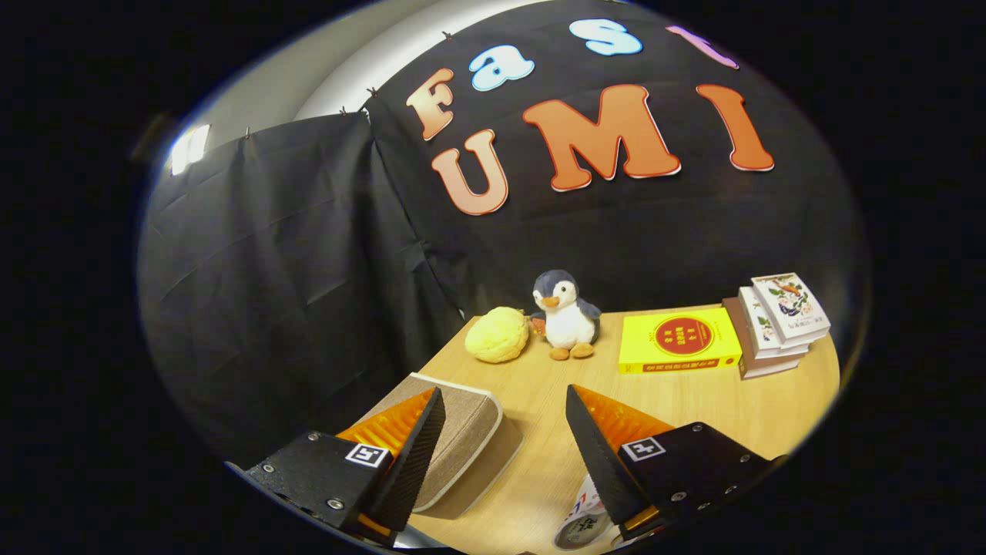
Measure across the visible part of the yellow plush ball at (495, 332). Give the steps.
Actual size ≈ 13.7 cm
Edges: (477, 321), (522, 349)
Apparent size = √((522 - 477)² + (349 - 321)²) = 53 px
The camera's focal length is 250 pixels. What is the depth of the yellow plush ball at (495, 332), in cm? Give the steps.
Distance from the camera = focal length × actual size / apparent size = 250 × 13.7 / 53 = 64.6 cm
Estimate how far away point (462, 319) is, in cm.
121.0
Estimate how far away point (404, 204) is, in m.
1.081
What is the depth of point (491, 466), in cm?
31.3
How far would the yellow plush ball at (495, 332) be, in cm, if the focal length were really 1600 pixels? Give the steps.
Distance from the camera = focal length × actual size / apparent size = 1600 × 13.7 / 53 = 413.6 cm
